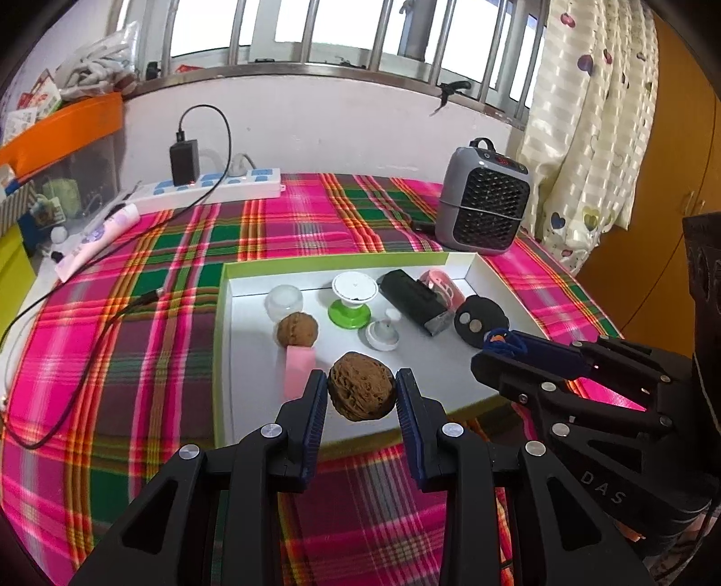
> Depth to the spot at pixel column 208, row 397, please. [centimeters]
It's roughly 15.2 centimeters from the lens.
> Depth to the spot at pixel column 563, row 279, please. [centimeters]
It's roughly 34.7 centimeters from the lens.
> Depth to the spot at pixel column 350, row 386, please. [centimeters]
It's roughly 10.9 centimeters from the lens.
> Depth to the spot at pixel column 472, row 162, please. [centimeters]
It's roughly 25.4 centimeters from the lens.
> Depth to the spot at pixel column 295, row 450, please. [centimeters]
It's roughly 7.2 centimeters from the lens.
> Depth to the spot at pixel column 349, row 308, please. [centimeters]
It's roughly 21.1 centimeters from the lens.
